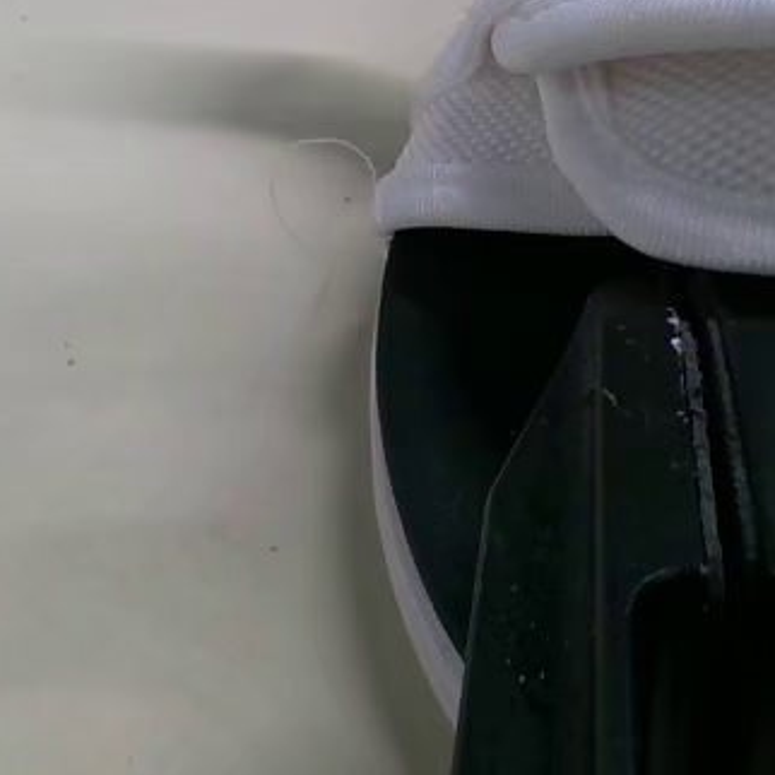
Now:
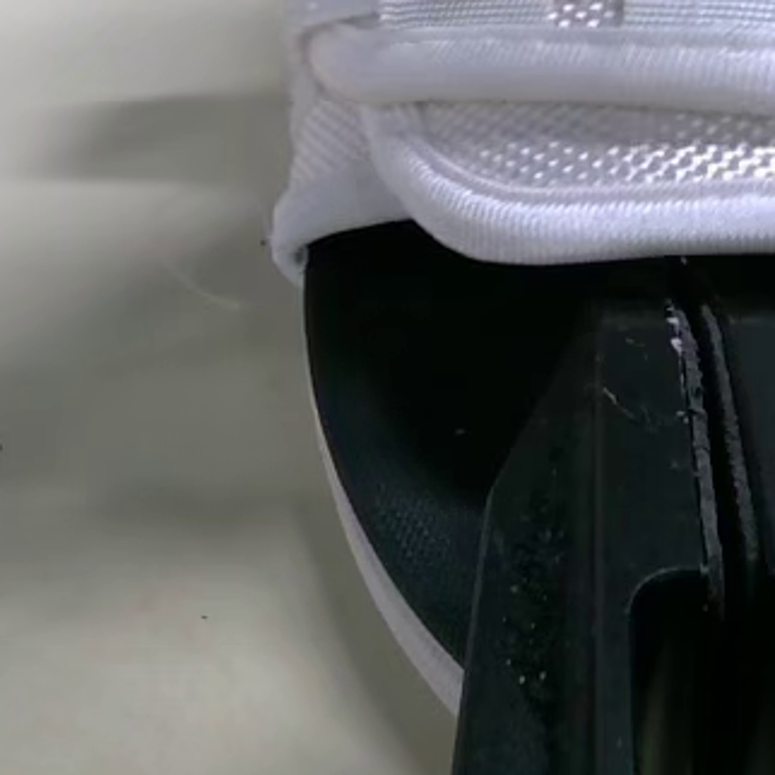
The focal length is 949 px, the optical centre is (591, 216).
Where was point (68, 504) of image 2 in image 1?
[143, 425]
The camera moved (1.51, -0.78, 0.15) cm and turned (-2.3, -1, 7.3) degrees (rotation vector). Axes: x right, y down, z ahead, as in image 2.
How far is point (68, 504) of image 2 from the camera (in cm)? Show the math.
In image 1: (143, 425)
Lens distortion: too large to triangulate
Depth ≈ 11.6 cm
